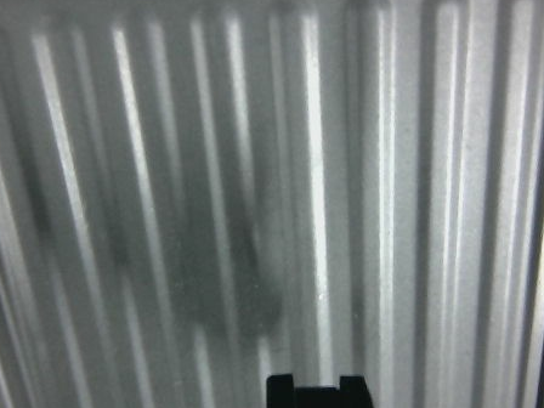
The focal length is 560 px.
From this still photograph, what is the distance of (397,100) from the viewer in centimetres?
17.8

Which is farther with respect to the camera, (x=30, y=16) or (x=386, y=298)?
(x=386, y=298)

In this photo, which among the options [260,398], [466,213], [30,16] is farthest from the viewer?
[260,398]

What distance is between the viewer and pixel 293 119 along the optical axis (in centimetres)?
17.8

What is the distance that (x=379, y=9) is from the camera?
0.17m

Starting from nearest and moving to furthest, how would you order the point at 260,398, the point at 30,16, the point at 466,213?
the point at 30,16, the point at 466,213, the point at 260,398

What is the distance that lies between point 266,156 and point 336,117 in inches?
1.01

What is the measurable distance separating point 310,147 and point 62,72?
3.10 inches

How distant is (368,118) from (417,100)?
1.6 cm

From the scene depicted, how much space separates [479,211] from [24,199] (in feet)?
0.49

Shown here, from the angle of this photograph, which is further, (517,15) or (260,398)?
(260,398)

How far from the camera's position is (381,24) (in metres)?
0.17

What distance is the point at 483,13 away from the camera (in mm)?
171

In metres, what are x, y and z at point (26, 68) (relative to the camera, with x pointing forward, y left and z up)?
(0.167, 0.073, 0.040)

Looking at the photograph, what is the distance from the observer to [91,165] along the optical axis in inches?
7.03

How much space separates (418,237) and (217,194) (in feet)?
0.23

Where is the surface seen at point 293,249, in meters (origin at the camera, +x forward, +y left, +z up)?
(0.193, -0.007, -0.016)

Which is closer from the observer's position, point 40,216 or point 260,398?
point 40,216

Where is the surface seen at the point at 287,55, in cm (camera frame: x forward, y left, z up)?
(17.0, -0.5, 4.5)

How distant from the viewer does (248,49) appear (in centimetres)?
16.8

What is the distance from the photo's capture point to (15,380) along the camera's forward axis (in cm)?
20.5

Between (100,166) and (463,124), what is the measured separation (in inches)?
4.60

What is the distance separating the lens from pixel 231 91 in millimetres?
173
